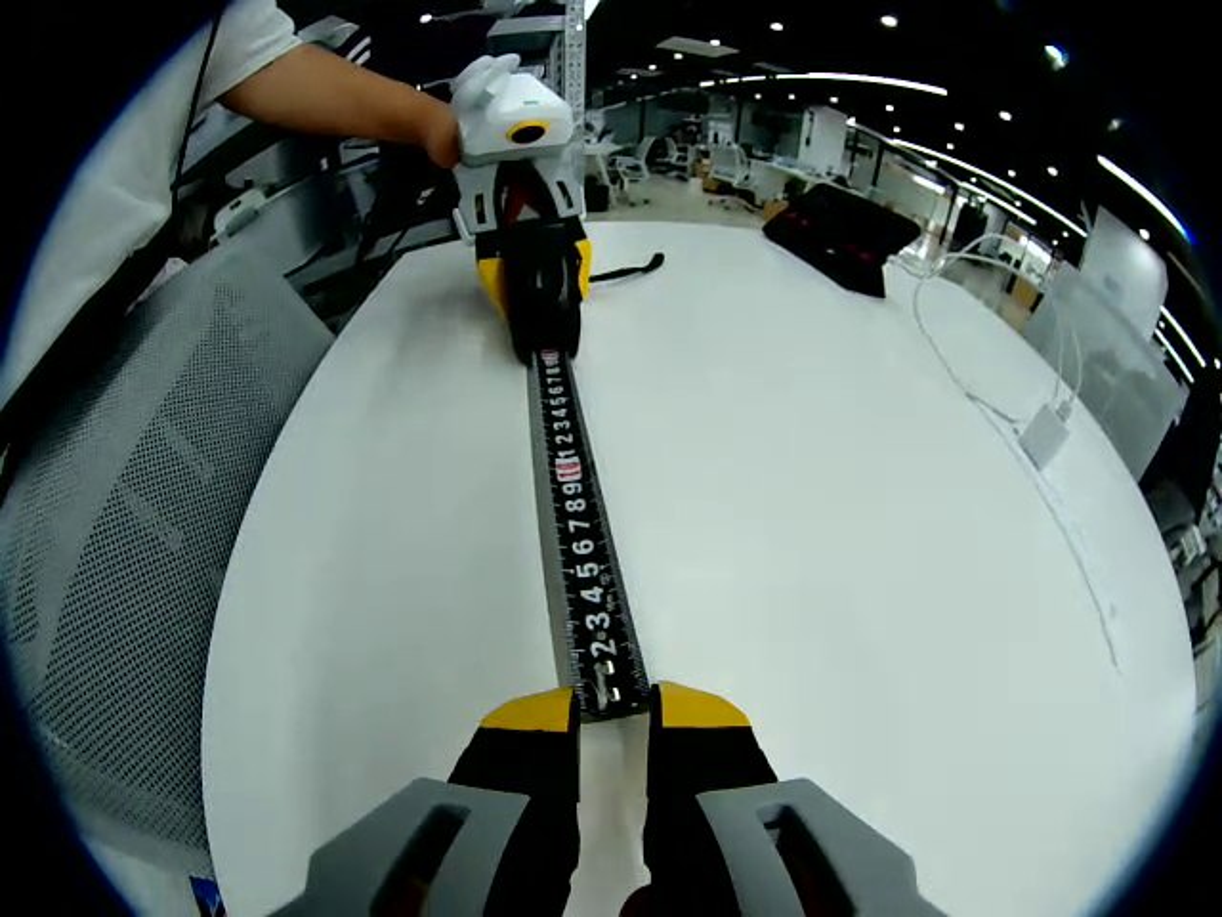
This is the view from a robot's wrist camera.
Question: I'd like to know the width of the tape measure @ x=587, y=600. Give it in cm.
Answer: 2.7 cm.

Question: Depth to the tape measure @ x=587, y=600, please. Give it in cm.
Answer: 14.1 cm.

